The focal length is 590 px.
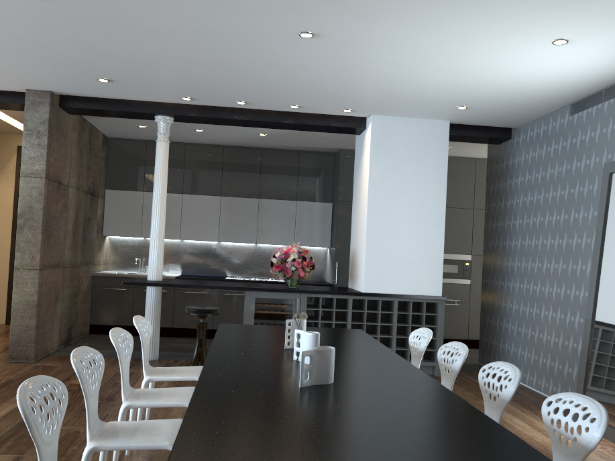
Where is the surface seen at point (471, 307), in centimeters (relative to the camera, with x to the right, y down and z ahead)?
(256, 120, 930)

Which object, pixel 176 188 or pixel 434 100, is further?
pixel 176 188

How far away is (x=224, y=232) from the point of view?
936 cm

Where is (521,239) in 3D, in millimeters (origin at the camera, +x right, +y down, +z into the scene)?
(2491, 110, 6953)

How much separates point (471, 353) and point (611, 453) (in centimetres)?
444

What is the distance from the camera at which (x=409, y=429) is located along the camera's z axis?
2146 millimetres

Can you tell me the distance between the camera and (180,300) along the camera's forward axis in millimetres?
8846

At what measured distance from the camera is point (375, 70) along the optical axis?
208 inches

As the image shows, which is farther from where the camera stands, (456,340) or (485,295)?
(456,340)

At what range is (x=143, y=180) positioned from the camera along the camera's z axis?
365 inches

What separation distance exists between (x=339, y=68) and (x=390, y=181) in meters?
1.97

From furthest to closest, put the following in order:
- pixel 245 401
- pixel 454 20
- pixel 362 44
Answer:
pixel 362 44, pixel 454 20, pixel 245 401

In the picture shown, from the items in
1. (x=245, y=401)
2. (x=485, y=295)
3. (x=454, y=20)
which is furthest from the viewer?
(x=485, y=295)

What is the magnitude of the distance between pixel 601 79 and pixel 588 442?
13.1 feet

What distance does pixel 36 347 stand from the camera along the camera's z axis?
6504 mm

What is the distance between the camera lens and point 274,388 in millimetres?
2667

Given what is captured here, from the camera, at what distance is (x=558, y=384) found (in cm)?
596

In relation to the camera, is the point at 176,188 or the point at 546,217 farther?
the point at 176,188

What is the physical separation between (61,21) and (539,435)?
16.1ft

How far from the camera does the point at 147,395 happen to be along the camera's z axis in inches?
142

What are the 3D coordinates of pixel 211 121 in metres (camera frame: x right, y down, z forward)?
(-1.16, -1.32, 7.21)

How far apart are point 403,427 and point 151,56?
4146mm

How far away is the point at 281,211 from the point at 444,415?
7.23 m
